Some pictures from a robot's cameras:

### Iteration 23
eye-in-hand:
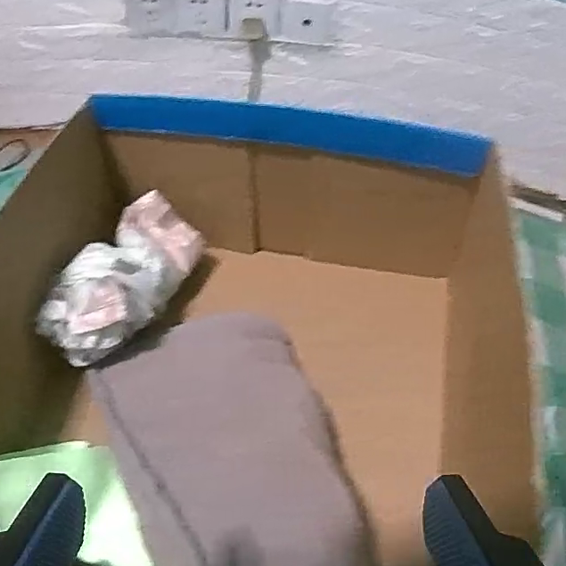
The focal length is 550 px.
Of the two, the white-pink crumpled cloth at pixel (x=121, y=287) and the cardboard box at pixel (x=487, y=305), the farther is the white-pink crumpled cloth.

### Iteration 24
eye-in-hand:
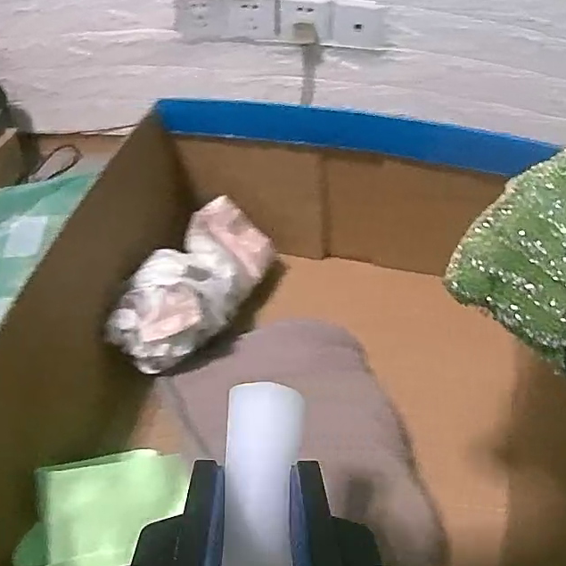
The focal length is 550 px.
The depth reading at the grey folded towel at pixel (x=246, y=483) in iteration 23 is 226 mm.
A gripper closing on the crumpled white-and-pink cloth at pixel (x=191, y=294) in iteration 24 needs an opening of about 58 mm.
